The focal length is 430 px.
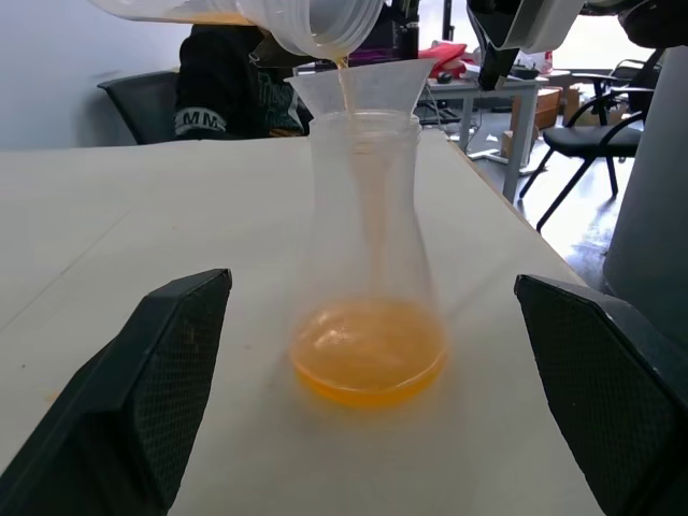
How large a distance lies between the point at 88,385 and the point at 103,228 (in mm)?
438

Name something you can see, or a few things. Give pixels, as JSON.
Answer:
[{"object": "dark chair", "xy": [145, 101]}, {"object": "black office chair", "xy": [586, 145]}, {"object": "cluttered desk", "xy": [453, 86]}]

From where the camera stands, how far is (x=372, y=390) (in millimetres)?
208

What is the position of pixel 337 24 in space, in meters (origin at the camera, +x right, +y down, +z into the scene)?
(-0.002, -0.087, 0.153)

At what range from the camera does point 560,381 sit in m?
0.081

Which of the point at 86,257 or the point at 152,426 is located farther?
the point at 86,257

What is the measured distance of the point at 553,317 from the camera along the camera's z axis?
85 mm

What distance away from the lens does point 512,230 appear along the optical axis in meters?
0.394

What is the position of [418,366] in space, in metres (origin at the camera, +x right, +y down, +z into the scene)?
(0.040, 0.056, 0.223)

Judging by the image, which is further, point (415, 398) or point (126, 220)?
point (126, 220)

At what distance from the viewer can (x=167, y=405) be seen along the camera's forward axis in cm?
6.6

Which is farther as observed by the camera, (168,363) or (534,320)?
(534,320)

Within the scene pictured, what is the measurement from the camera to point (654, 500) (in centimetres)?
6.0

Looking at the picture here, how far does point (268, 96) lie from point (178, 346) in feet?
3.267

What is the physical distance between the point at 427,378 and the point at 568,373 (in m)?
0.147

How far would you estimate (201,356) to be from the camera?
0.080 metres

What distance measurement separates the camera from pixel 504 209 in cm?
43.7

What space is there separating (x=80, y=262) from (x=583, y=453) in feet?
1.330
